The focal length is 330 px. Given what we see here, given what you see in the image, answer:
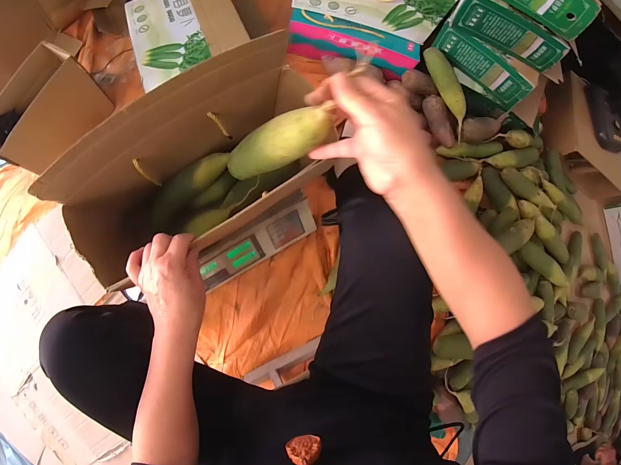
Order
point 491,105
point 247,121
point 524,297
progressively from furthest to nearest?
point 491,105, point 247,121, point 524,297

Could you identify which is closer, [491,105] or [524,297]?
[524,297]

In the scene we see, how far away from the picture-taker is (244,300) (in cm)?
73.1

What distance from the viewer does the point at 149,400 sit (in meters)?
0.292

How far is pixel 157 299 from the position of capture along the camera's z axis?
0.327 meters

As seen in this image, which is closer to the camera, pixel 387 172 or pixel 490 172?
pixel 387 172

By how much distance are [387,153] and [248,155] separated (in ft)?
0.655

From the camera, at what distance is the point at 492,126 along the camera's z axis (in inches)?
30.40

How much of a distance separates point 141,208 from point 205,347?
38.1 centimetres

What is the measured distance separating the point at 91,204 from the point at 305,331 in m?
0.539

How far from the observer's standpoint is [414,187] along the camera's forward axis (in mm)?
251

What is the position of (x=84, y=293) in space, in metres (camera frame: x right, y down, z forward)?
(-0.561, 0.146, 0.663)

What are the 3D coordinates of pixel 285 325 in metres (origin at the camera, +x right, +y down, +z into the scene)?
(-0.058, 0.217, 0.742)

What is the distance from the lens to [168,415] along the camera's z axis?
282 millimetres

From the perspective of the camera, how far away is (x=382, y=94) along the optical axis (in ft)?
0.869

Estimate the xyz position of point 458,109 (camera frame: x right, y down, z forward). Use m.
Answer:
(0.378, -0.317, 0.734)

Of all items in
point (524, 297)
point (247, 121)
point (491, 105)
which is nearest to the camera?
point (524, 297)

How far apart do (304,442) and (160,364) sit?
17.5 centimetres

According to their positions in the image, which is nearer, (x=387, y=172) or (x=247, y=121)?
(x=387, y=172)

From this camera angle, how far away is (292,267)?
75.3cm

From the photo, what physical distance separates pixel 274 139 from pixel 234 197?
26.9 centimetres

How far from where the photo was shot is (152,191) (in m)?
0.504

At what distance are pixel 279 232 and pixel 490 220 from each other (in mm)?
570
